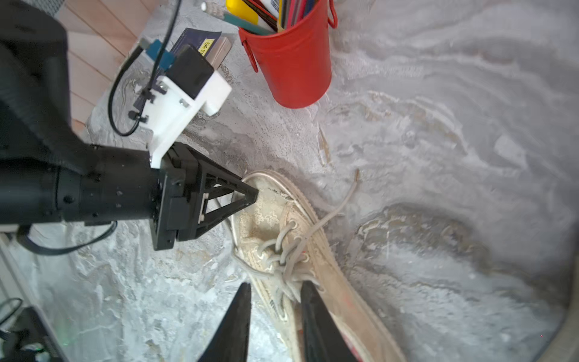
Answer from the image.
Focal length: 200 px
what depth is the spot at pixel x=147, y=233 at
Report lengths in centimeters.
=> The range from the camera to the spot at pixel x=147, y=233 is 32.1 cm.
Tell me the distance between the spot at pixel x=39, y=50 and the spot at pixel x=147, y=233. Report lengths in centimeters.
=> The distance of the spot at pixel x=39, y=50 from the spot at pixel x=147, y=233 is about 28.6 cm.
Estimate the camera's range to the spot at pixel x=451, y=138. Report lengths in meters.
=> In this image, the depth of the spot at pixel x=451, y=138 is roughly 0.225 m.
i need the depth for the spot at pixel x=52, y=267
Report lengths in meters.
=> Looking through the camera, the spot at pixel x=52, y=267 is about 0.366 m away.
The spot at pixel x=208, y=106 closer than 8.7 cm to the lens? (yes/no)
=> no
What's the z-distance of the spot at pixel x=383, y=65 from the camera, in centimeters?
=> The camera is separated from the spot at pixel x=383, y=65 by 27.2 cm.
